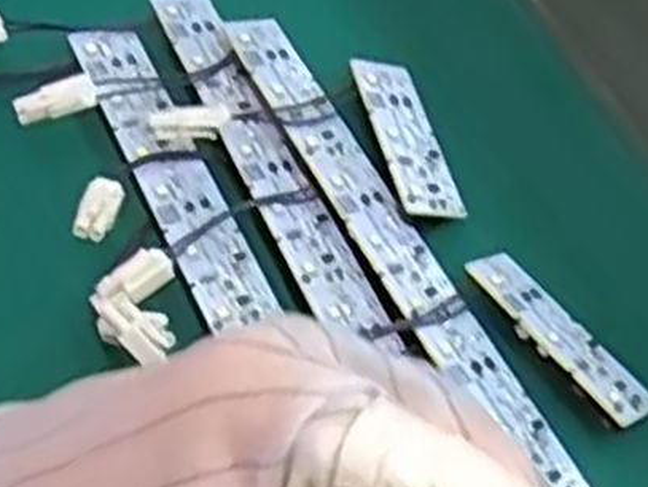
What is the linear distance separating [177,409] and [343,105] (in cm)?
20.3

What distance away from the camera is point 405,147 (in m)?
0.370

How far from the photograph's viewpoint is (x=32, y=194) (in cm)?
38.3

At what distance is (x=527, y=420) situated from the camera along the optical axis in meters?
0.332

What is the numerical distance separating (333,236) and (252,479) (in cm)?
17.2

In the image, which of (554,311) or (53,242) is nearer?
(554,311)

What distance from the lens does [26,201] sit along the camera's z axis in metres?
0.385

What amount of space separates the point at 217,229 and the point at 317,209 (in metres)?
0.035

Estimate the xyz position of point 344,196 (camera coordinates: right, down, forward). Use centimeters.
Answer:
(0.6, -1.5, 35.7)

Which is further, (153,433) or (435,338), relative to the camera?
(435,338)

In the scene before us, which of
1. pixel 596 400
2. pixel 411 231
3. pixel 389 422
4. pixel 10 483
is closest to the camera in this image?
pixel 389 422

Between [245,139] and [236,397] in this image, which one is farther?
[245,139]

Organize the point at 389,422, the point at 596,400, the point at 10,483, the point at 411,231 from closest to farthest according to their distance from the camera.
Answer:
1. the point at 389,422
2. the point at 10,483
3. the point at 596,400
4. the point at 411,231

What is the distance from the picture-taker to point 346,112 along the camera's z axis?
0.380m

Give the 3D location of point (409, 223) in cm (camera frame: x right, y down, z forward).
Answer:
(2.7, -0.6, 36.1)

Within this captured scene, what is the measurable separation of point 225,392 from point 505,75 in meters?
0.248

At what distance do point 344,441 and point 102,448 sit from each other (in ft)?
0.156

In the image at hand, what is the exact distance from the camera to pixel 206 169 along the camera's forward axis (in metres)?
0.369

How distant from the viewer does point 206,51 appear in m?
0.386

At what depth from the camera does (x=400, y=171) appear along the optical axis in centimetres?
36.2

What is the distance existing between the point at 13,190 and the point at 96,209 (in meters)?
0.080

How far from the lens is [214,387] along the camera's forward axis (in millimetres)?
193

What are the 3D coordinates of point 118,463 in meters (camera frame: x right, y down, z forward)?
(-0.037, 0.039, 0.198)
